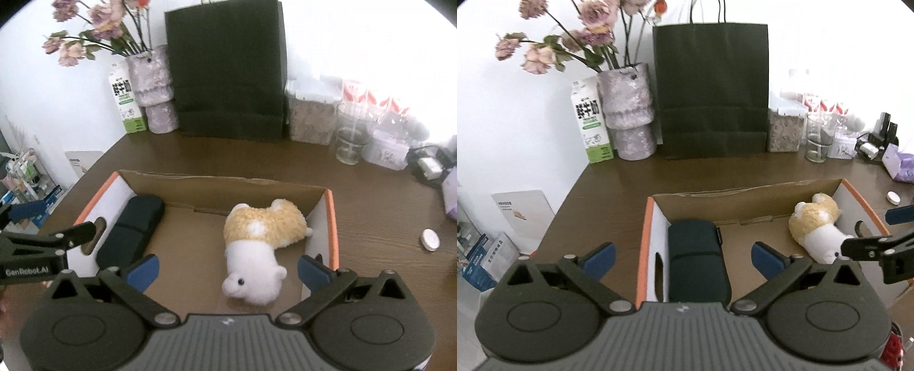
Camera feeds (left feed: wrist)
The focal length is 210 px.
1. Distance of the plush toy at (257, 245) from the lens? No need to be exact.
~9 in.
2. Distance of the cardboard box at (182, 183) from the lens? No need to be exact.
~12 in.
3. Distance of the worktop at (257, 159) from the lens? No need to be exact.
~17 in.
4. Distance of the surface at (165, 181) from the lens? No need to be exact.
~12 in.
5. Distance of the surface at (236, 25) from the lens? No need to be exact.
~12 in.
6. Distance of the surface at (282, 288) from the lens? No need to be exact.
~9 in.
